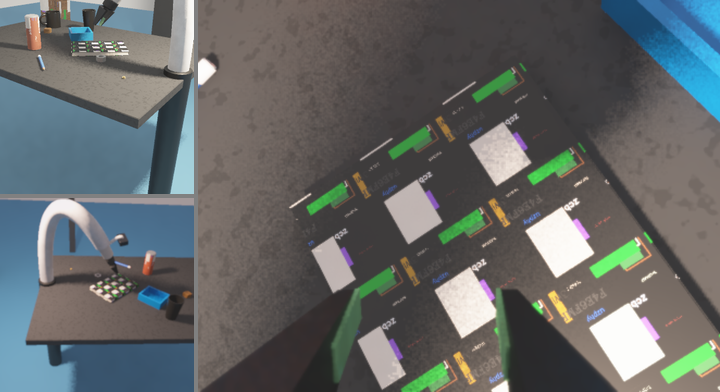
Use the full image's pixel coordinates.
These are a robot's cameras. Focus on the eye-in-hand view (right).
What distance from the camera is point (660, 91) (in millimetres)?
266

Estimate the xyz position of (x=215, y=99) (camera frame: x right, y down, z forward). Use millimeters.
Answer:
(-156, -62, 332)

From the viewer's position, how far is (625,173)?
0.262 metres

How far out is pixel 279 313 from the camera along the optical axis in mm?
291

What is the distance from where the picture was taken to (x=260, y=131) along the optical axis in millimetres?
319

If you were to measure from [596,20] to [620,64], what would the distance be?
3.0cm

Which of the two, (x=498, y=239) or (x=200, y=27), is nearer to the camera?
(x=498, y=239)

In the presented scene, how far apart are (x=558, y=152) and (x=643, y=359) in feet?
0.346

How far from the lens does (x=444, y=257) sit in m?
0.259

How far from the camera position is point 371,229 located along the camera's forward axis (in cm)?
27.1

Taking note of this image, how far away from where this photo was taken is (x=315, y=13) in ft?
1.074

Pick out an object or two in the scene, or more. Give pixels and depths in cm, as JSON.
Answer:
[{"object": "book", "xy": [503, 226], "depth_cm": 25.5}]

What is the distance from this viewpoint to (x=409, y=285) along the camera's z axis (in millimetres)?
260

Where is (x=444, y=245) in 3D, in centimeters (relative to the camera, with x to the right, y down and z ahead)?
(-0.7, 2.5, 26.0)

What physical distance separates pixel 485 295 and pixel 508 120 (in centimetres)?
9.1

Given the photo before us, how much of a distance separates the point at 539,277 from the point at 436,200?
2.59 inches

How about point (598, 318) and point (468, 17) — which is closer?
point (598, 318)

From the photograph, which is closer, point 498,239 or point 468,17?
point 498,239
